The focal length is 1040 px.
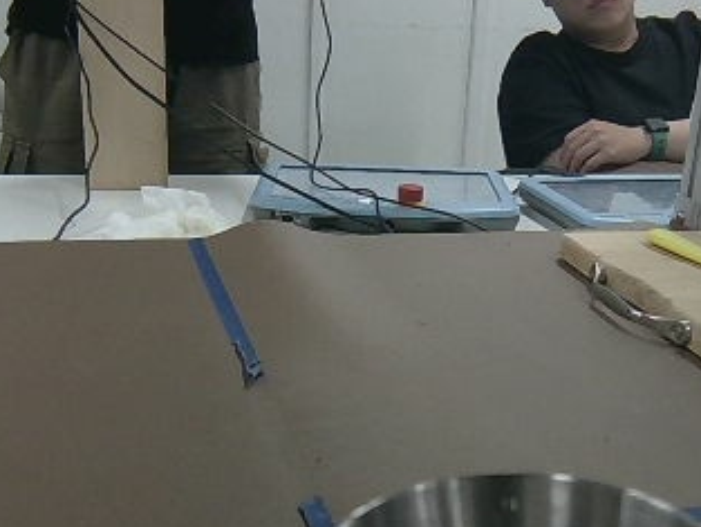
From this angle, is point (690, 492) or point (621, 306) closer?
point (690, 492)

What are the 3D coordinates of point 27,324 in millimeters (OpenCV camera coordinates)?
(-163, 32, 546)

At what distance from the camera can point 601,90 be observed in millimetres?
1780

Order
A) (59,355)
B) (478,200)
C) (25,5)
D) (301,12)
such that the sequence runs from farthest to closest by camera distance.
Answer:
1. (301,12)
2. (25,5)
3. (478,200)
4. (59,355)

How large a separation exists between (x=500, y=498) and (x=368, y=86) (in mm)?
2528

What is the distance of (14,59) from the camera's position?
5.200 feet

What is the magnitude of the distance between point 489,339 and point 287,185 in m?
0.62

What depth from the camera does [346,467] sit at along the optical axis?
0.40 meters

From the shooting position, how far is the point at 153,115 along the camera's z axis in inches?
49.57

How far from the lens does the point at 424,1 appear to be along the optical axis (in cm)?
263.2

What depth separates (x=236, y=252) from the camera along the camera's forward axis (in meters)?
0.69

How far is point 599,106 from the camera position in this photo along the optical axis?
177.2 centimetres

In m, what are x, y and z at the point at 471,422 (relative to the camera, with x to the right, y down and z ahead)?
(0.053, 0.069, 0.449)

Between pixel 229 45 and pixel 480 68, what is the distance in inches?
47.61

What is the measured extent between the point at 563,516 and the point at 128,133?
3.751 ft

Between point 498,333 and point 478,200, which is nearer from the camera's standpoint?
point 498,333

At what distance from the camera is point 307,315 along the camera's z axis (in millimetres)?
577

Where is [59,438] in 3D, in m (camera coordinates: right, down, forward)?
(-0.116, 0.070, 0.423)

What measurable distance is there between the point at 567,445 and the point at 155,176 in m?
0.93

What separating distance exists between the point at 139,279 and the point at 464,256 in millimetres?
211

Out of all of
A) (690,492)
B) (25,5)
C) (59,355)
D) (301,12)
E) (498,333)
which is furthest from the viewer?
(301,12)

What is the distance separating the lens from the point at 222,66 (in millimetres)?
1626

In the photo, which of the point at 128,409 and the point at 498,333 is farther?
the point at 498,333
